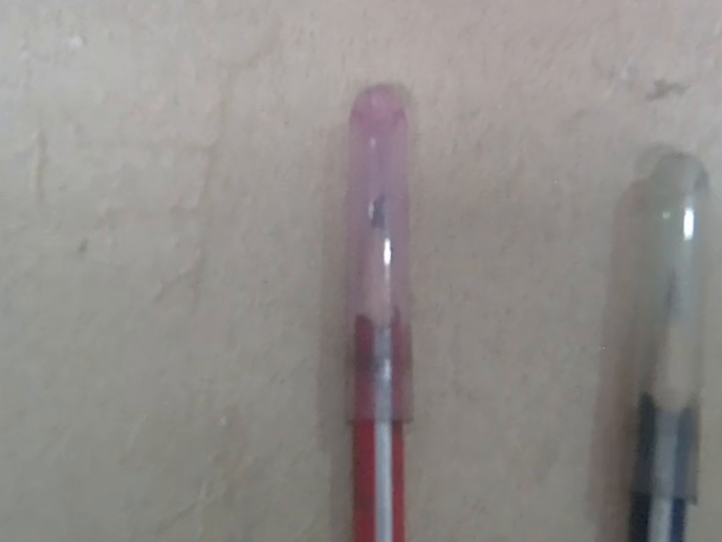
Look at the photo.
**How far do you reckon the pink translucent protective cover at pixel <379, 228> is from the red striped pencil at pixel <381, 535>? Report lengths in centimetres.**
around 4.2 centimetres

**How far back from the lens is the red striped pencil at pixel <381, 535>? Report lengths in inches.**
around 3.8 inches

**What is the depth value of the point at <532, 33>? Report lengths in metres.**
around 0.121 metres

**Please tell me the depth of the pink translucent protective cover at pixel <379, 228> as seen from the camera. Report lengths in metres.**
around 0.110 metres

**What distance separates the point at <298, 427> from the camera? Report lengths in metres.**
around 0.105 metres

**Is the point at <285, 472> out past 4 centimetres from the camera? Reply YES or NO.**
YES

